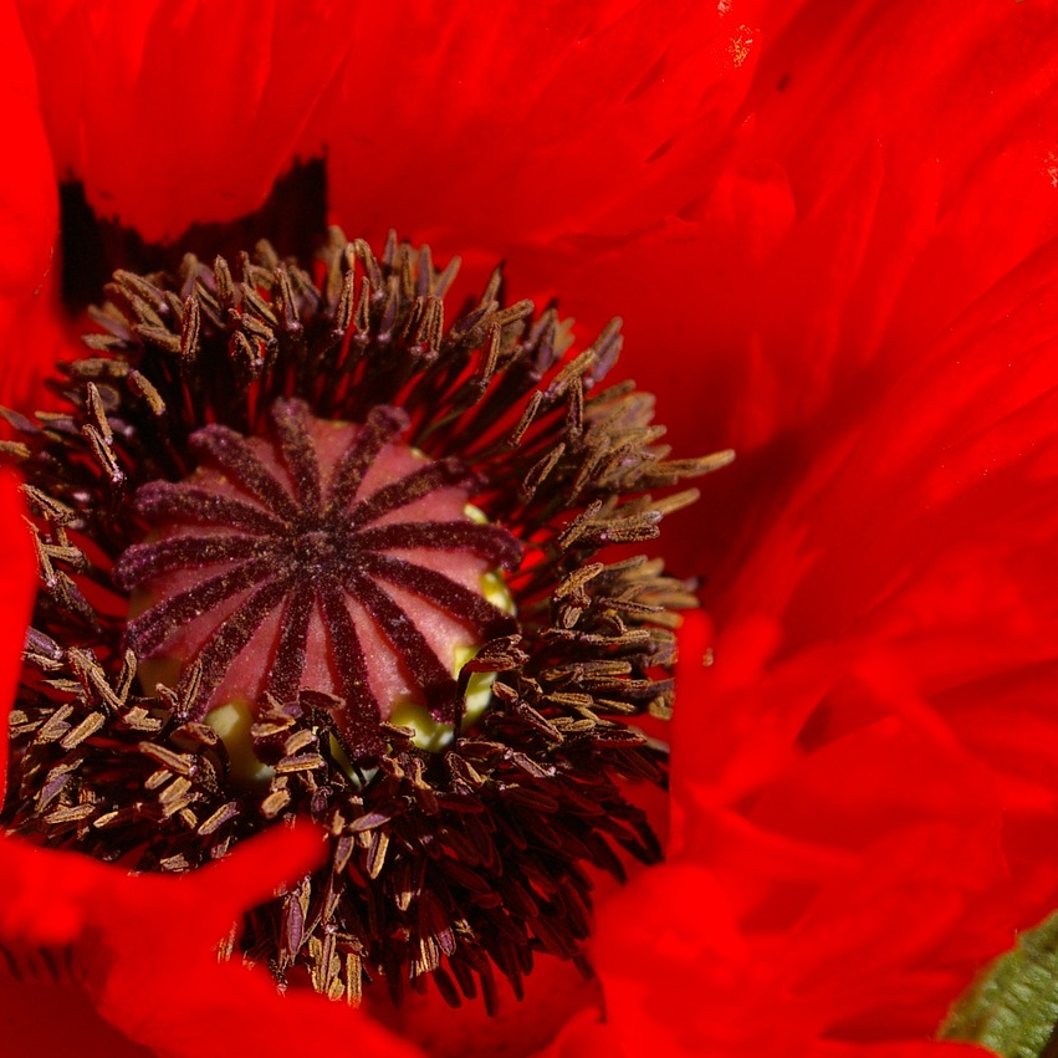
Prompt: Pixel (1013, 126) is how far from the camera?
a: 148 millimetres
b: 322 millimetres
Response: a

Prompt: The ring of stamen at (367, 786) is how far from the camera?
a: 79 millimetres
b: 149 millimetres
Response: b

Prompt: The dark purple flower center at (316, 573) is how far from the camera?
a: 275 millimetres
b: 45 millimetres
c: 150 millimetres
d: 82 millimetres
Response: c

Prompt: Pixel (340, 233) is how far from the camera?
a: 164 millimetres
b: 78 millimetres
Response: a

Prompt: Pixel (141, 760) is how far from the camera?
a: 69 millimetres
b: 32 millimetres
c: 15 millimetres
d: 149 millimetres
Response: d

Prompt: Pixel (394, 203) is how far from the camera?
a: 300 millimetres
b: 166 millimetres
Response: b

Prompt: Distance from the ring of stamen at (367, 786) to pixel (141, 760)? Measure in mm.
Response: 12 millimetres.

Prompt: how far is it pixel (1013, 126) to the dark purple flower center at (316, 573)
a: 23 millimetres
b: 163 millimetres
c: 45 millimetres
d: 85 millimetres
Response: c

